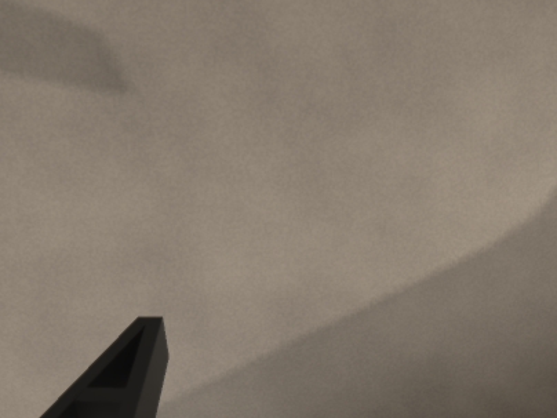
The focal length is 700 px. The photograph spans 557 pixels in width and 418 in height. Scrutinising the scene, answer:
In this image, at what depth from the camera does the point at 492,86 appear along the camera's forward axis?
0.529 feet

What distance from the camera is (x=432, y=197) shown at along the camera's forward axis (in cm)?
16.9

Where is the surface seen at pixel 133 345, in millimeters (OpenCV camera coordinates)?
(-23, 22, 115)

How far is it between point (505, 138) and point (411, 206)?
0.028 meters

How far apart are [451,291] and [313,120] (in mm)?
57

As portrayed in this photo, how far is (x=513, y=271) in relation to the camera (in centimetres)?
17.6

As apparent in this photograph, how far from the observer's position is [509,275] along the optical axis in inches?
6.93

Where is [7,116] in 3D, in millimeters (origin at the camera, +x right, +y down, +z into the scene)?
(-60, -20, 158)

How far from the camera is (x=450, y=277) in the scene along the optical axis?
0.175 m

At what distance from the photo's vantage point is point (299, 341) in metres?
0.178

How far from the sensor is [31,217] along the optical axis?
0.543 feet

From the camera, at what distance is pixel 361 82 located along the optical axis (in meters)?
0.160
